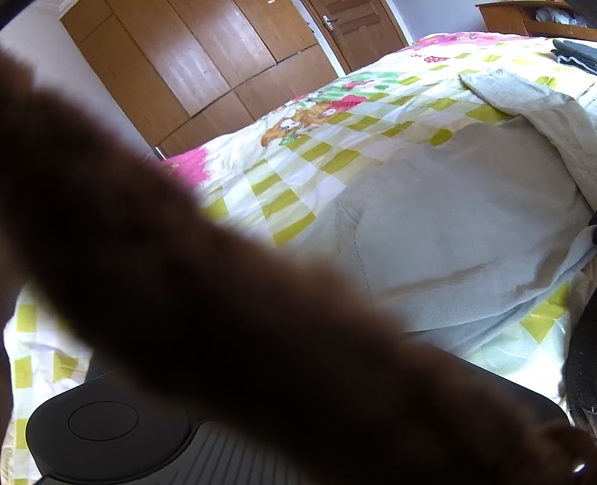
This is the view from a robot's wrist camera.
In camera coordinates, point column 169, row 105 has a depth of 187 cm.
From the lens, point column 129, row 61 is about 155 cm away.
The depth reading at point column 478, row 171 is 21 cm.
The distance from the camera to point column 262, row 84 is 195 cm.
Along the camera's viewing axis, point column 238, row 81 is 189 cm out.
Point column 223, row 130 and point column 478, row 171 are 227 cm apart.
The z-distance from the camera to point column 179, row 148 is 209 cm.
